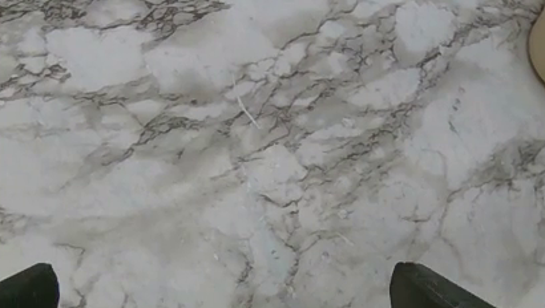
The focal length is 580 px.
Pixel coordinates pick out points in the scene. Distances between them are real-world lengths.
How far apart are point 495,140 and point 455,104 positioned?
1.89 inches

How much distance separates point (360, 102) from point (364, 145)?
0.107 feet

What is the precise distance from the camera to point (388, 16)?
0.47m

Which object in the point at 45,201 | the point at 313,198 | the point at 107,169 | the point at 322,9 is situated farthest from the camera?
the point at 322,9

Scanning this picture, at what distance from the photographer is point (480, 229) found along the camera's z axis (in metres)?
0.45

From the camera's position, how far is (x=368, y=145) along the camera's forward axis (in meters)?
0.42

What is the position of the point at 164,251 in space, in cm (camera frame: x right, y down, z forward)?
(-6.4, 5.8, 33.5)

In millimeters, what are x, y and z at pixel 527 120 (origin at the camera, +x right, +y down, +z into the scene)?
(220, -28, 510)

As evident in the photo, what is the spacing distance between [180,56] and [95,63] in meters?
0.06

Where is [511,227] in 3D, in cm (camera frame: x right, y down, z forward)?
(19.2, 6.0, 46.8)

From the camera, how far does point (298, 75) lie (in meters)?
0.41

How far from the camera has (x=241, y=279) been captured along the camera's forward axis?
0.35 meters

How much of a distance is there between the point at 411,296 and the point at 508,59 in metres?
0.44

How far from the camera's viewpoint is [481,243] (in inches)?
17.71

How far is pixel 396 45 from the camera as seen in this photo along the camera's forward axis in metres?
0.46

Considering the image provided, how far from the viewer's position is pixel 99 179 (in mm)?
329

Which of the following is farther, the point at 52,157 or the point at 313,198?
the point at 313,198

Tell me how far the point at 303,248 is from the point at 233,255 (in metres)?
0.05

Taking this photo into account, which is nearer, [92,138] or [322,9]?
[92,138]

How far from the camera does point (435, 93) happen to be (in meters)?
0.47

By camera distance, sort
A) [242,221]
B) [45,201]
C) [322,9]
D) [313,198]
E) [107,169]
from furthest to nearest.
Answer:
[322,9]
[313,198]
[242,221]
[107,169]
[45,201]

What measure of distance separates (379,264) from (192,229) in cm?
13.9
